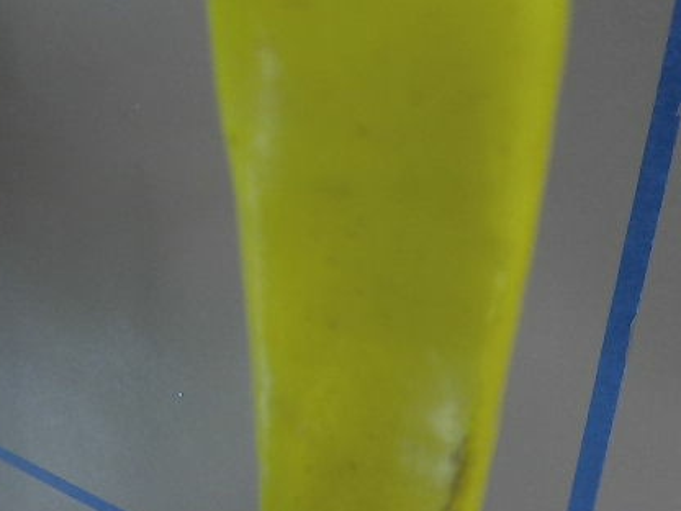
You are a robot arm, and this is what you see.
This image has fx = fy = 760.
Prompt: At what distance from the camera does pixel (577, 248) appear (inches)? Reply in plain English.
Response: Its depth is about 12.4 inches.

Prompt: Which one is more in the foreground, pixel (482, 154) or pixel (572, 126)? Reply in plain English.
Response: The closer one is pixel (482, 154).

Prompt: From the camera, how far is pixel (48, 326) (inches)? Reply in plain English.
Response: Pixel (48, 326) sits about 18.8 inches away.

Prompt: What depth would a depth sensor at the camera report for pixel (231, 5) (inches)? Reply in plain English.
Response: 3.9 inches.

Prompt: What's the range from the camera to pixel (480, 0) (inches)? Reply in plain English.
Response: Estimated at 3.6 inches.

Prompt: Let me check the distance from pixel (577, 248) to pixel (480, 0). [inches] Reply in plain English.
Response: About 9.4 inches.

